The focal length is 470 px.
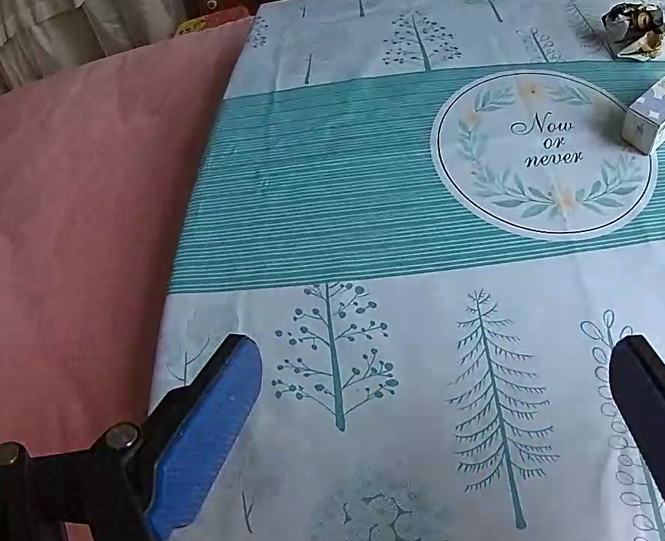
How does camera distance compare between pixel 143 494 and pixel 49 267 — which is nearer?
pixel 143 494

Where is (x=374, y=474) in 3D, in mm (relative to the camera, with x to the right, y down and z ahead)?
(21, 129, 273)

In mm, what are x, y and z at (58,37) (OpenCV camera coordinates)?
(-1015, -747, 1276)

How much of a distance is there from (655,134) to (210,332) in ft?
1.309

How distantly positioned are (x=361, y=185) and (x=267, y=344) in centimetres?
15.2

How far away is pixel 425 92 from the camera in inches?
16.71

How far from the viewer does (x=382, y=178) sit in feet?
1.253

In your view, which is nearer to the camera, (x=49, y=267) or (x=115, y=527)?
(x=115, y=527)

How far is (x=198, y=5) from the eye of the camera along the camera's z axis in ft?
4.589

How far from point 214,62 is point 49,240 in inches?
16.44

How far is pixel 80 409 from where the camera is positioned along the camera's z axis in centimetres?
50.1

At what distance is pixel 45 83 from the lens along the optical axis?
907mm

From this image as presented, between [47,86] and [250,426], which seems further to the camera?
[47,86]

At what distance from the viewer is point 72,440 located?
19.04 inches

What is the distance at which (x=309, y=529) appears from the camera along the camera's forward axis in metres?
0.264

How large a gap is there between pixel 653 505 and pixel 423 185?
29.8cm

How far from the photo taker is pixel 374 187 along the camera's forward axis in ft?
1.246

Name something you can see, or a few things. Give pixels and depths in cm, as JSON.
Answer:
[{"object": "small carton", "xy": [657, 112], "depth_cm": 31.0}, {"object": "crumpled wrapper", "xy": [638, 29], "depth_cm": 36.7}]
